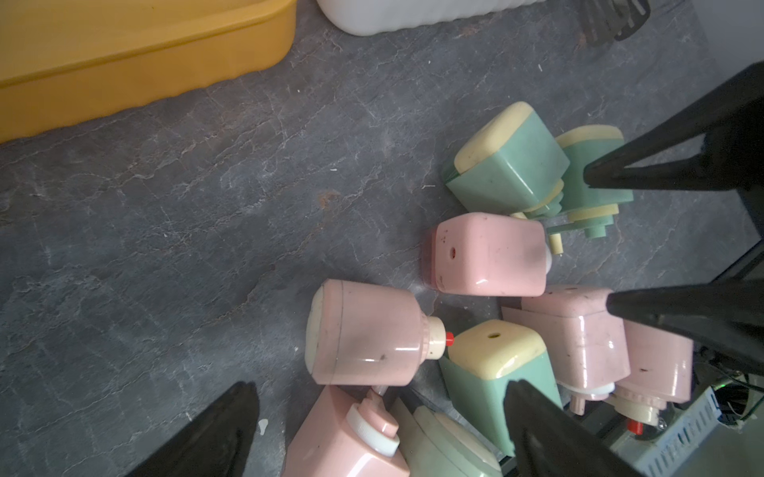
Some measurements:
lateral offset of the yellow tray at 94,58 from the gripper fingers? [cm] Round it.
Left: 15 centimetres

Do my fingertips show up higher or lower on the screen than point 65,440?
Higher

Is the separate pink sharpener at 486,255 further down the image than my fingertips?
No

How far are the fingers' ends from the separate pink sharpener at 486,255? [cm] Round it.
12 centimetres

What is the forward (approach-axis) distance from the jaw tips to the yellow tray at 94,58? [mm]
100 millimetres

